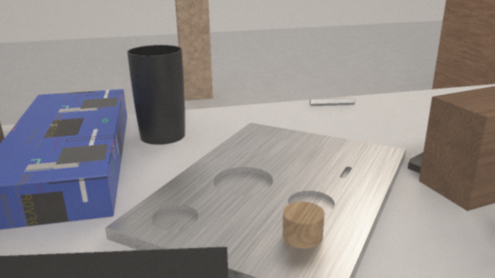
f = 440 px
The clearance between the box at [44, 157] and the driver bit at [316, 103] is 9 inches.
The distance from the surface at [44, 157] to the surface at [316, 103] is 13 inches.
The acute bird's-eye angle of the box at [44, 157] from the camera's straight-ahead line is 11 degrees.
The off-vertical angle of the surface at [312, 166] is 90 degrees.
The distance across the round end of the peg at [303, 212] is 1 inch.
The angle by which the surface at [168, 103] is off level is 88 degrees.
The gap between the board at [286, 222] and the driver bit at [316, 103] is 4 inches.
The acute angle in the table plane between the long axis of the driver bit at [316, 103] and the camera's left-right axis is 3 degrees.
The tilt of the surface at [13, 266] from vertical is 90 degrees.
